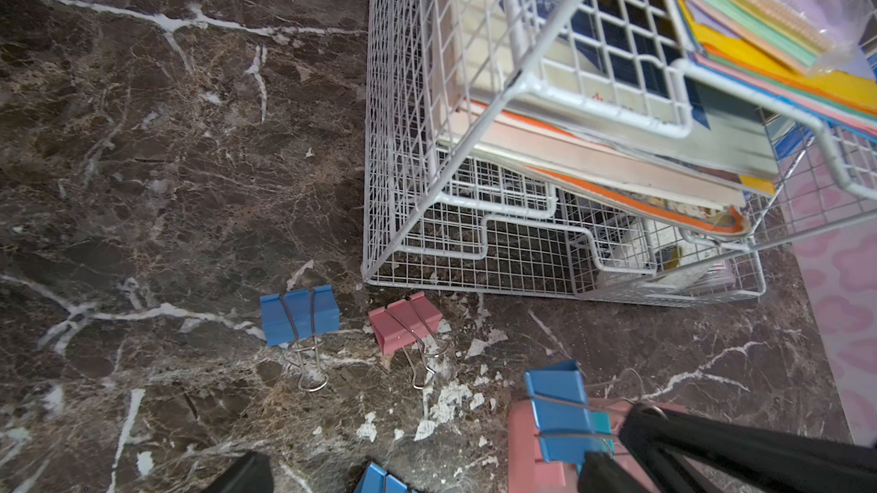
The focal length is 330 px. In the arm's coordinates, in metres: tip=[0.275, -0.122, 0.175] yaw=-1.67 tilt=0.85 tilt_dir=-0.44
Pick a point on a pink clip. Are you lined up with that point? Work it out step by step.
Pink clip: pixel (392, 334)
Where the gripper would land, going straight down: (347, 427)
Offset right in the image: about 0.024 m
Offset up in the image: about 0.061 m
Image right, in the arm's axes = (cos(yaw), sin(yaw)) = (cos(-1.67), sin(-1.67)) = (-0.099, -0.995)
Image up, in the arm's axes = (-sin(yaw), cos(yaw)) = (0.995, -0.099)
Move = offset right * image right + offset up * image up = 0.024 * (-0.099, -0.995) + 0.061 * (0.995, -0.099) = (0.058, -0.030) m
New position = tip + move = (0.275, -0.122) + (0.058, -0.030) = (0.333, -0.152) m
Distance to move = sqrt(0.058^2 + (-0.030)^2) = 0.065 m
Lined up (within 0.02 m)? 0.065 >= 0.02, so no
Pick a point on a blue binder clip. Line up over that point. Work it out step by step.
Blue binder clip: pixel (297, 314)
Where the gripper would land, going straight down: (347, 427)
Offset right in the image: about -0.041 m
Offset up in the image: about 0.070 m
Image right, in the arm's axes = (cos(yaw), sin(yaw)) = (cos(-1.67), sin(-1.67)) = (-0.099, -0.995)
Image up, in the arm's axes = (-sin(yaw), cos(yaw)) = (0.995, -0.099)
Move = offset right * image right + offset up * image up = -0.041 * (-0.099, -0.995) + 0.070 * (0.995, -0.099) = (0.074, 0.034) m
New position = tip + move = (0.275, -0.122) + (0.074, 0.034) = (0.349, -0.088) m
Distance to move = sqrt(0.074^2 + 0.034^2) = 0.081 m
Already lined up (within 0.02 m)? 0.081 >= 0.02, so no
